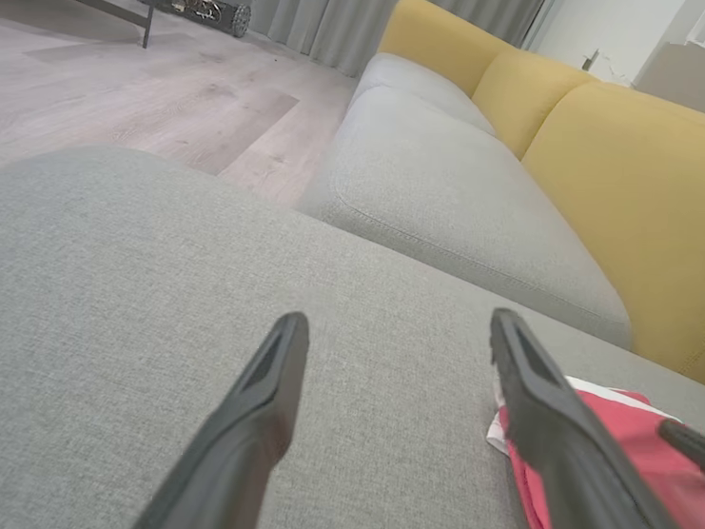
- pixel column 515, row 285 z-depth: 0.7 m.
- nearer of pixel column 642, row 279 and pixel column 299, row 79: Pixel column 642, row 279.
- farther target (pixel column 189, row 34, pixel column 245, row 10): Pixel column 245, row 10.
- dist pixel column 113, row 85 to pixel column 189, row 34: 1.2 m.
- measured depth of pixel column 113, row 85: 1.6 m.
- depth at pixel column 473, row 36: 2.7 m.
